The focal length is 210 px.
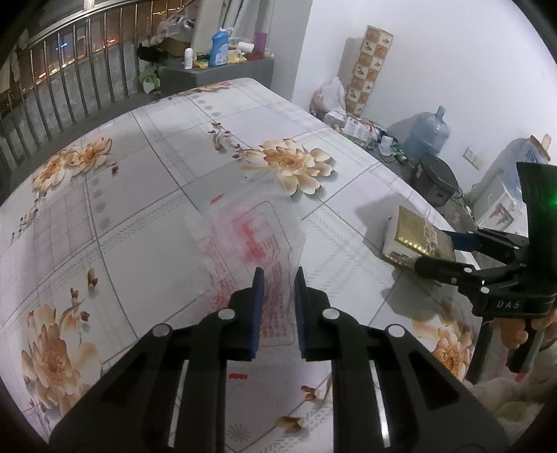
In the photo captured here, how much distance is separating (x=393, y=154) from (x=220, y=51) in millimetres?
1194

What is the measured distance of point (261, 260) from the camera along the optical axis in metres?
0.14

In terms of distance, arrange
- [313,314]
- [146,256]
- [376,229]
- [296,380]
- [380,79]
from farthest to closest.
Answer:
[380,79] → [376,229] → [146,256] → [296,380] → [313,314]

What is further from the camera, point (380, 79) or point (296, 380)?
point (380, 79)

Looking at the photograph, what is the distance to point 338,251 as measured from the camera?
0.559 ft

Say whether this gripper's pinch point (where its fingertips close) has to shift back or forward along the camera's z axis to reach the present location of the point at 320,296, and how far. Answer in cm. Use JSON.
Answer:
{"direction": "back", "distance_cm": 4.3}

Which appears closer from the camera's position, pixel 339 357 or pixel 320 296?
pixel 339 357

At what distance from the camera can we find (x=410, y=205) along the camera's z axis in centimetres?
22.5

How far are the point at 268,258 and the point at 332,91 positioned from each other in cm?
148.9

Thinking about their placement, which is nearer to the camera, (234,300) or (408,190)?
(234,300)

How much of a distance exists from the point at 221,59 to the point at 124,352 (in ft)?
3.45

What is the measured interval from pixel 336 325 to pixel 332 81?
157.8cm

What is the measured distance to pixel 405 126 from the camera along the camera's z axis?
1.28m

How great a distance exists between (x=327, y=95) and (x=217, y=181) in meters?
1.40

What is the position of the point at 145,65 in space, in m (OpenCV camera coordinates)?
(-1.298, -1.506, 1.325)

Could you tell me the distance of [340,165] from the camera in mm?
245

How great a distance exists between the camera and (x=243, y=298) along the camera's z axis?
84mm

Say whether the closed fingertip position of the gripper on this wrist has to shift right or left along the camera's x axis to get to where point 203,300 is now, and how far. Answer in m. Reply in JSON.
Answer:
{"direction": "left", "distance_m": 0.051}

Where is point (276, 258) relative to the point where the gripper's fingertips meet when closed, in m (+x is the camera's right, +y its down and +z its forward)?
(-0.002, -0.011, 0.009)

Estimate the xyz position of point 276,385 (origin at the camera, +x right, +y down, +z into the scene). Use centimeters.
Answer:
(-0.2, 10.1, 10.4)

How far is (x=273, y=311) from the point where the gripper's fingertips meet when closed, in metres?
0.02

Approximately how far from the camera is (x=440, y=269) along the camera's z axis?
0.13 m

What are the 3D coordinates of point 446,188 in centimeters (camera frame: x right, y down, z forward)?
(88.4, -17.7, 87.3)

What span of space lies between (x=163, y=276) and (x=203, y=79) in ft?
2.97

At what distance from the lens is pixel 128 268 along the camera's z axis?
132 mm

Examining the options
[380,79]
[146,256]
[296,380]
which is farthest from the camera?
[380,79]

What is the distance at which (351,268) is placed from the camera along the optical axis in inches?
6.40
